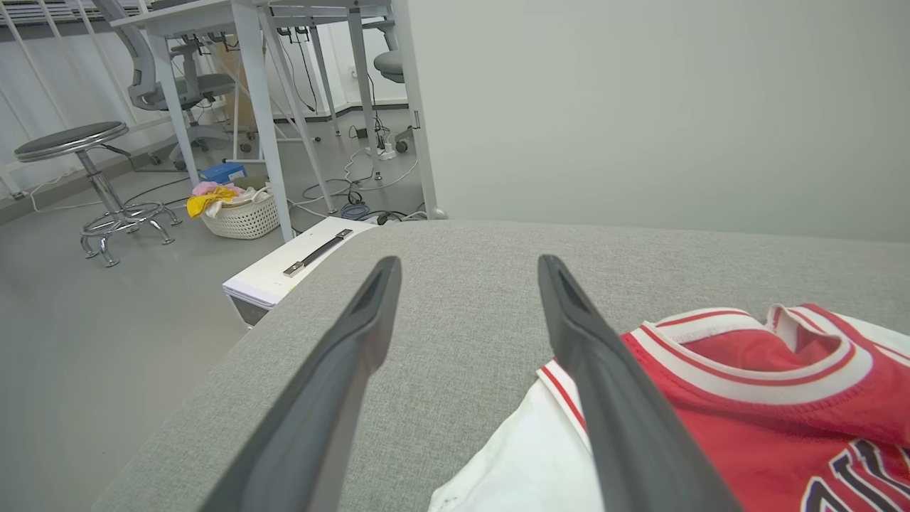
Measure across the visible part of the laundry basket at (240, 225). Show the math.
Physical size ≈ 12.6 cm
Edge pixels: (237, 204), (242, 238)
Apparent size = √((242 − 237)² + (238 − 204)²) = 34 px
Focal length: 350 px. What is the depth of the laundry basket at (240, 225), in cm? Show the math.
Distance = focal length × physical size ÷ apparent size = 350 × 12.6 ÷ 34 = 129.7 cm
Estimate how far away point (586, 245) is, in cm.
38.8
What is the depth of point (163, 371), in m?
0.811
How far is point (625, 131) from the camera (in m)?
0.569
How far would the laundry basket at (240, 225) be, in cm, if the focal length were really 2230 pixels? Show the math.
Distance = focal length × physical size ÷ apparent size = 2230 × 12.6 ÷ 34 = 826.4 cm
